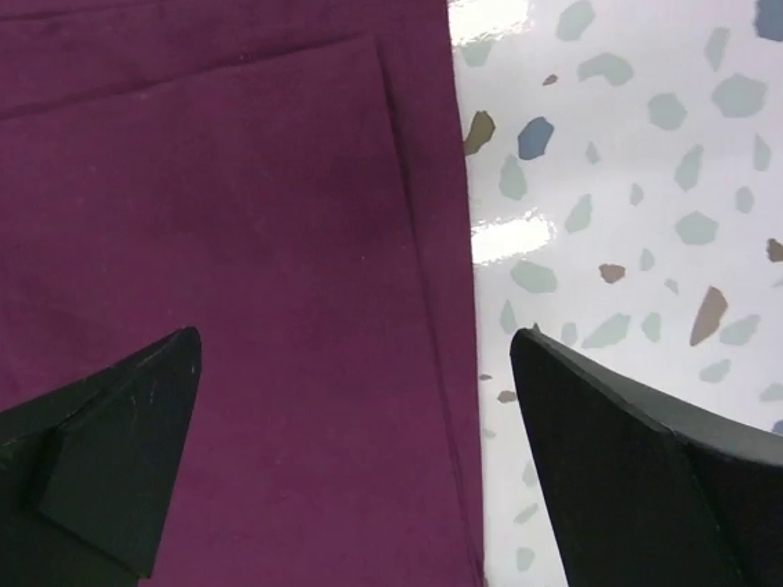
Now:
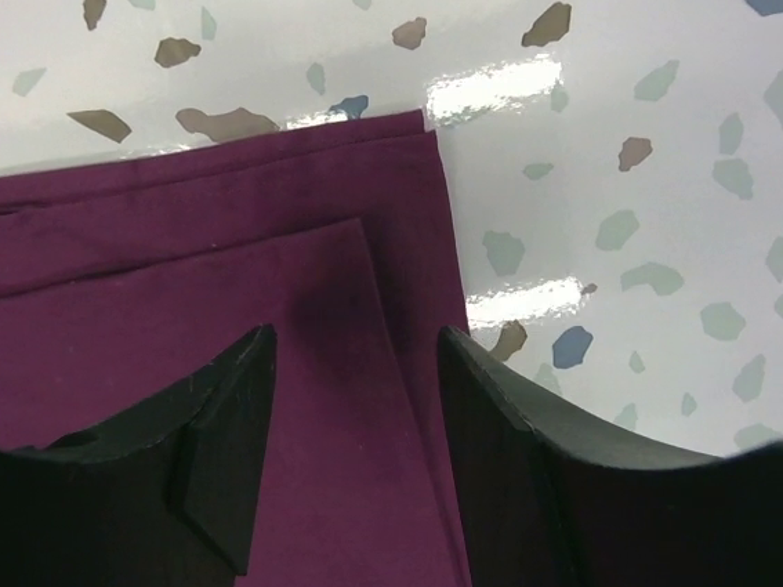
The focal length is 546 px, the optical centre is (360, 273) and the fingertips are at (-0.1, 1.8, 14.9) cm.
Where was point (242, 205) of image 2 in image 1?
[268, 21]
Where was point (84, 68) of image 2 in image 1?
out of view
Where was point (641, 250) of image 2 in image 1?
[596, 41]
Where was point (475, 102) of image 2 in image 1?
out of view
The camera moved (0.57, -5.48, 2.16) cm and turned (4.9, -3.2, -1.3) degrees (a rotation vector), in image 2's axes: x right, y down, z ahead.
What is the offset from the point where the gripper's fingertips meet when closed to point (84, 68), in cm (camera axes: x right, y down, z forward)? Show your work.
In image 1: out of view, so can't triangulate
Depth by eye ≈ 15.5 cm
Right of the camera = (x − centre x) × depth ÷ focal length = (84 − 360) × 15.5 ÷ 546 = -7.8 cm
Down from the camera = (y − centre y) × depth ÷ focal length = (68 − 273) × 15.5 ÷ 546 = -5.8 cm
From the fingertips = (right, down, depth) − fingertips = (-7.8, -5.8, 15.5) − (-0.1, 1.8, 14.9) = (-7.7, -7.6, 0.6) cm
Between the fingers? no
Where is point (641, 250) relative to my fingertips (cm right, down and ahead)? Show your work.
In image 1: (596, 41)
Lens distortion: small
Without the rotation = (596, 41) rotated by (-4.9, 3.2, 1.3) degrees = (630, 95)
Shift in y = 95 − 250 = -155 px
Pixels from centre = 95 − 273 = -178 px
Depth = (focal length × move down − pixels from centre × move ahead) ÷ shift = (546 × (-5.48) − (-178) × 2.16) ÷ (-155) = (-2992.08 − (-384.48)) ÷ (-155) = -2607.6 ÷ (-155) = 16.8 cm
Right of the camera = (x − centre x) × depth ÷ focal length = (641 − 360) × 16.8 ÷ 546 = 8.6 cm
Down from the camera = (y − centre y) × depth ÷ focal length = (250 − 273) × 16.8 ÷ 546 = -0.7 cm
From the fingertips = (right, down, depth) − fingertips = (8.6, -0.7, 16.8) − (-0.1, 1.8, 14.9) = (8.7, -2.5, 1.9) cm
Between the fingers? no
